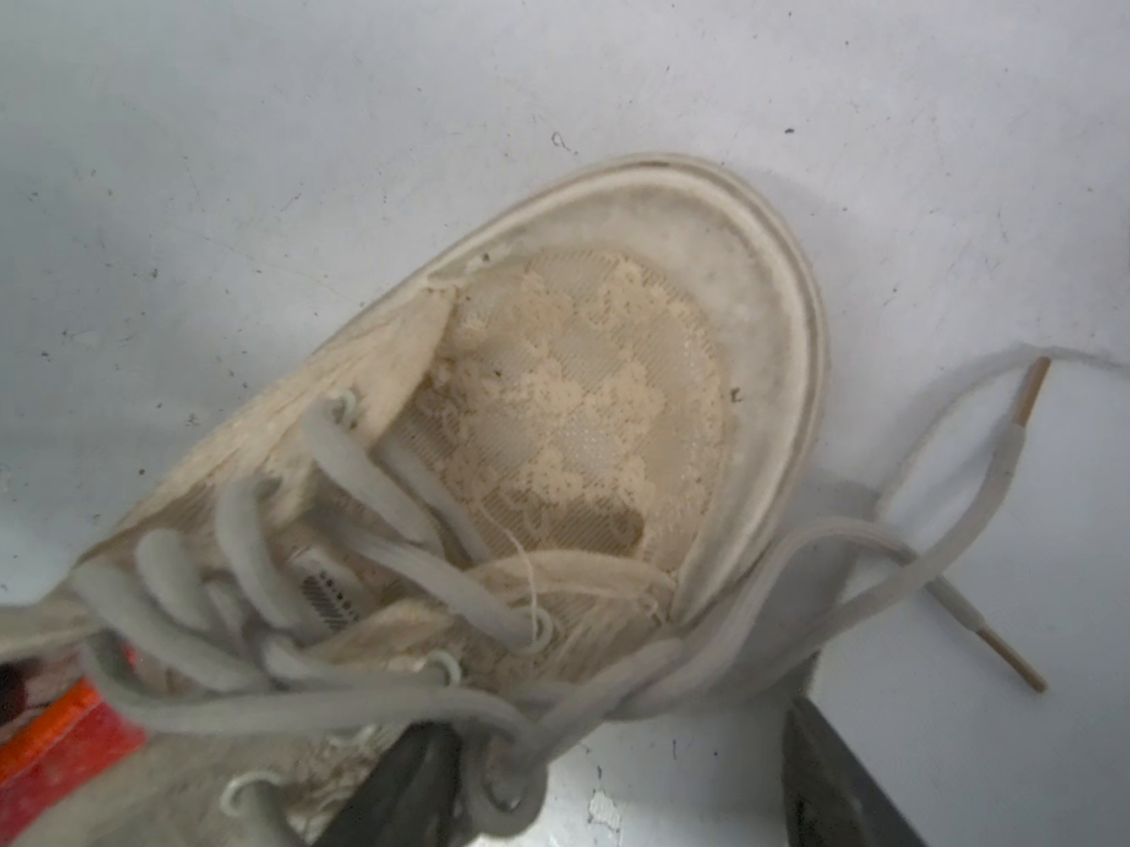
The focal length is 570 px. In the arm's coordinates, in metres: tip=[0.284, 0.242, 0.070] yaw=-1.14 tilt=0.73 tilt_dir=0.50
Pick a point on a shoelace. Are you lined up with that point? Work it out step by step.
Shoelace: pixel (182, 617)
Going straight down, the gripper lands at: (619, 732)
Error right in the image ≈ -0.065 m
Error up in the image ≈ 0.018 m
Image right, in the arm's axes = (cos(yaw), sin(yaw)) = (cos(-1.14), sin(-1.14)) = (0.418, -0.909)
Image up, in the arm's axes = (-sin(yaw), cos(yaw)) = (0.909, 0.418)
Move = error right · image right + error up · image up = -0.065 · (0.418, -0.909) + 0.018 · (0.909, 0.418) = (-0.011, 0.067) m
Target = tip + move = (0.284, 0.242) + (-0.011, 0.067) = (0.273, 0.309) m
Distance to move = √((-0.011)² + 0.067²) = 0.068 m
Lined up (within 0.02 m)? 0.068 ≥ 0.02, so no
